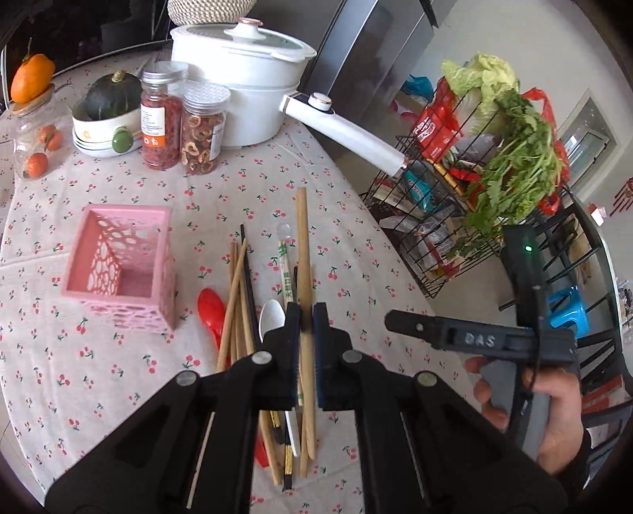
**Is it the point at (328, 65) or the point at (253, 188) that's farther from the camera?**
The point at (328, 65).

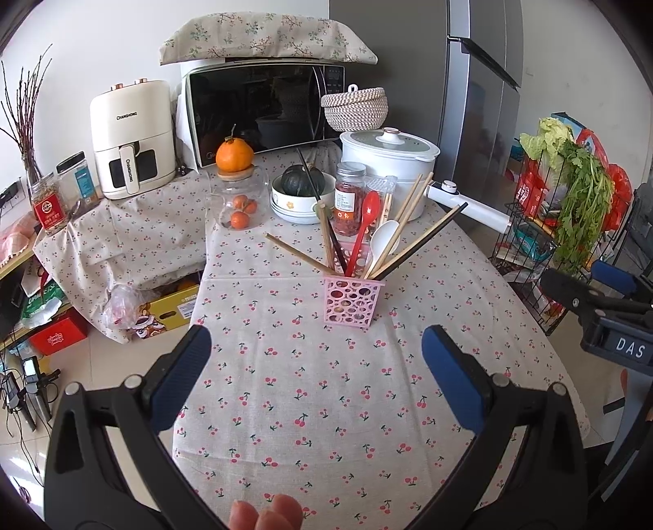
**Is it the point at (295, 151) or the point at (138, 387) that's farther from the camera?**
The point at (295, 151).

